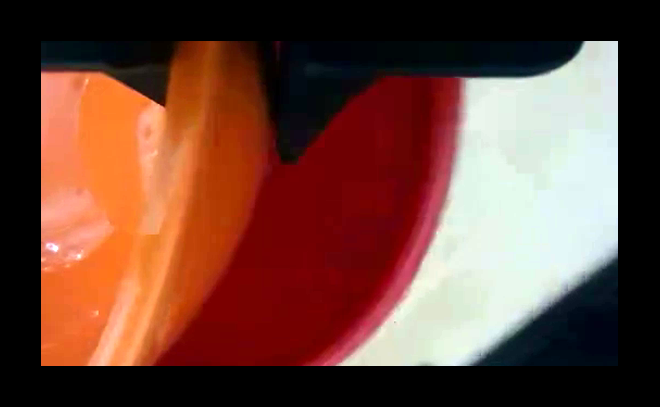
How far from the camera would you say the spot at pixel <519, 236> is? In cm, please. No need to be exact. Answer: 21 centimeters
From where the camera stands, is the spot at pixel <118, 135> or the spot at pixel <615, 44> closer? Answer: The spot at pixel <118, 135>
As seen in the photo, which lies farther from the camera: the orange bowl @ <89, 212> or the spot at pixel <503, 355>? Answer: The spot at pixel <503, 355>
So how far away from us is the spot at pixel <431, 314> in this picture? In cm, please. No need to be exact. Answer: 25 centimeters
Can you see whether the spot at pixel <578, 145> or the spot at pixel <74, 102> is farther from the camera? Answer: The spot at pixel <578, 145>
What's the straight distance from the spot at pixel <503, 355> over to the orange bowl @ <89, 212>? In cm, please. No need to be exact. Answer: 27 centimeters
